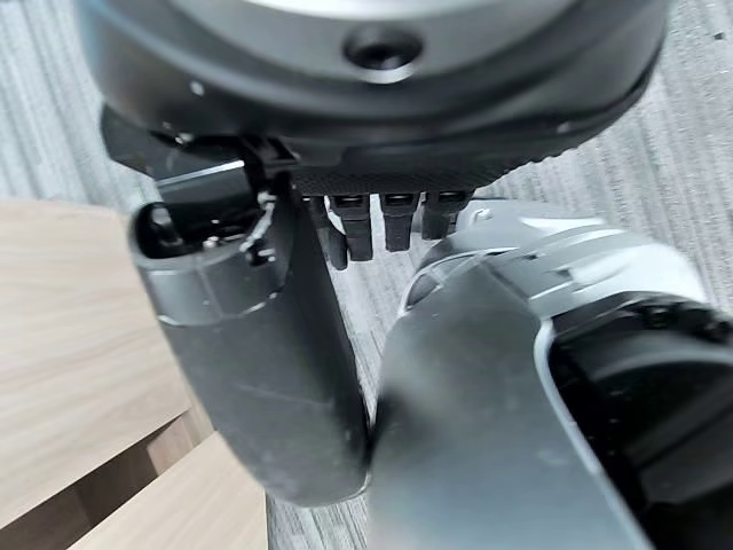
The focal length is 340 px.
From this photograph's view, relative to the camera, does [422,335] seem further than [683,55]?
No

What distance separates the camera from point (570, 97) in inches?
2.07

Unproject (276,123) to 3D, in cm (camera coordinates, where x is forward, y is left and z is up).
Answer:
(5.2, 1.3, 2.5)

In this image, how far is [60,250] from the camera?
0.56m

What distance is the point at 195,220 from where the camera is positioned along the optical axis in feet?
0.20

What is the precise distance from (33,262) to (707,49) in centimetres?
97.3

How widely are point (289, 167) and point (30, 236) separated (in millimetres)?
681

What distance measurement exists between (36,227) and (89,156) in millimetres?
234

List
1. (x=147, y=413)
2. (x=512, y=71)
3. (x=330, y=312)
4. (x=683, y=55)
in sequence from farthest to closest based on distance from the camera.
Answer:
1. (x=147, y=413)
2. (x=683, y=55)
3. (x=330, y=312)
4. (x=512, y=71)

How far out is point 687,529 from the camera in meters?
0.04

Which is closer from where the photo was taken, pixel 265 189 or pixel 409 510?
pixel 265 189

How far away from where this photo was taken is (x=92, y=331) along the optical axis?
56.4 centimetres

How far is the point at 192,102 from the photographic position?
0.05 metres

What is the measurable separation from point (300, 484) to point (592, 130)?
0.10m

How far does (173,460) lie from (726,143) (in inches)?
39.38

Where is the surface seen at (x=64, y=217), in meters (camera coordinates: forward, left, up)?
(0.592, 0.515, 0.119)

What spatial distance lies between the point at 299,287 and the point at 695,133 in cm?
61.5

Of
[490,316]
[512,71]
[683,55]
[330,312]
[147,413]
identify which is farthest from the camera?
[147,413]

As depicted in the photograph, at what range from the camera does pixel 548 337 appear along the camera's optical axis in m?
0.09

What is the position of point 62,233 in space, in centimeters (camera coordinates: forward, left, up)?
(57.6, 50.5, 8.9)

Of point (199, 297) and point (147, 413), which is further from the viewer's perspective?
point (147, 413)

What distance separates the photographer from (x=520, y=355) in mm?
89

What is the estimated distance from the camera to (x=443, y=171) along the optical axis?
0.07 metres
